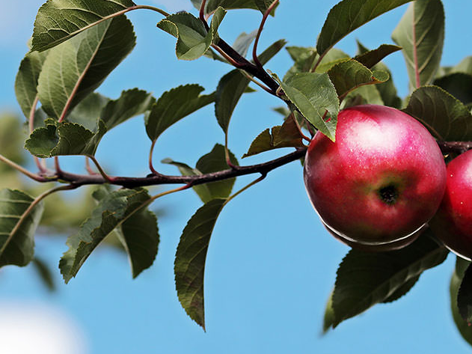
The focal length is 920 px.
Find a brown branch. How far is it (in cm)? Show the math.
Position in the image: (179, 179)
Endpoints: (51, 179), (303, 154)
Span in the image = sqrt((303 - 51)^2 + (179 - 154)^2) = 253 px
Physical span: about 14.9 cm
Depth = focal length * physical span / span in the image = 920 * 14.9 / 253 = 54.2 cm
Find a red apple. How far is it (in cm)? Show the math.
Position in the image: (375, 175)
Endpoints: (305, 179), (444, 171)
Span in the image = sqrt((444 - 305)^2 + (179 - 171)^2) = 139 px
Physical span: about 7.3 cm
Depth = focal length * physical span / span in the image = 920 * 7.3 / 139 = 48.3 cm
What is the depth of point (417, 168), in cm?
47.7
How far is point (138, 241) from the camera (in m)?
0.598
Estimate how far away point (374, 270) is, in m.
0.587
